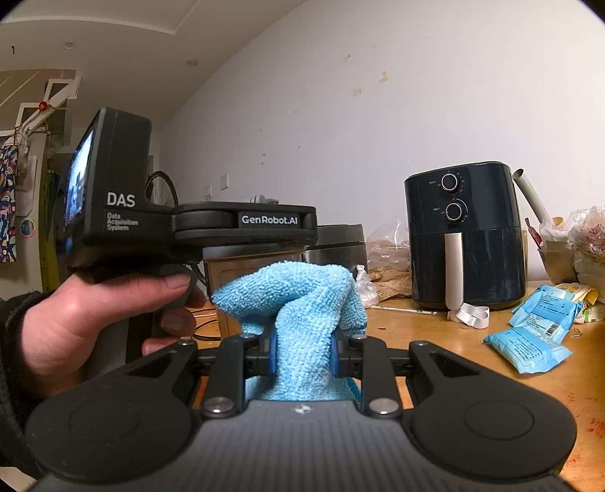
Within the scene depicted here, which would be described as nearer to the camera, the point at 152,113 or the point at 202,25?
the point at 202,25

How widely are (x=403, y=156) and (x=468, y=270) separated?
0.648m

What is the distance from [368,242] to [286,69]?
110.0 centimetres

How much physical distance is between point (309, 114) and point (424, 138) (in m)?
0.595

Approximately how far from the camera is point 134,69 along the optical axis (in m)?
1.462

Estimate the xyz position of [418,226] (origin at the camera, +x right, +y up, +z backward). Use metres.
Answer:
(0.242, 0.061, -0.543)

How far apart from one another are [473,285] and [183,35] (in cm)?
202.1

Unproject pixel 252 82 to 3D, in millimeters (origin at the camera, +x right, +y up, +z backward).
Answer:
(-300, 1073, -1490)

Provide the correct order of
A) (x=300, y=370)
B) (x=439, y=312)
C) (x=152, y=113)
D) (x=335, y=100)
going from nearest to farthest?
(x=300, y=370)
(x=439, y=312)
(x=335, y=100)
(x=152, y=113)

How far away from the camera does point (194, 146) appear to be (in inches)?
78.42

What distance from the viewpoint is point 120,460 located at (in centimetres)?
3.3

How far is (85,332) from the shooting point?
103 mm

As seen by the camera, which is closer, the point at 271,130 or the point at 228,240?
the point at 228,240

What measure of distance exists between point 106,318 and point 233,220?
8.5cm

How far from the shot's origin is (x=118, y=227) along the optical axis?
109 mm

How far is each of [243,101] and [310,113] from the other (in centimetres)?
59.2

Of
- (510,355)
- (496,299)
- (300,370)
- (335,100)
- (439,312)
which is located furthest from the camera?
(335,100)

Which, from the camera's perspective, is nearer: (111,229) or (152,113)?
(111,229)

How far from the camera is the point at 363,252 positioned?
29.70 inches

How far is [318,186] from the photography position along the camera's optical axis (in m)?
1.242

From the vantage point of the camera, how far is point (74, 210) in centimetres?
10.9

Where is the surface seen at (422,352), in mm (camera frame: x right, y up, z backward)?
(37, -30, -77)

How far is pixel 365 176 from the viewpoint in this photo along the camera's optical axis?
1.084 metres
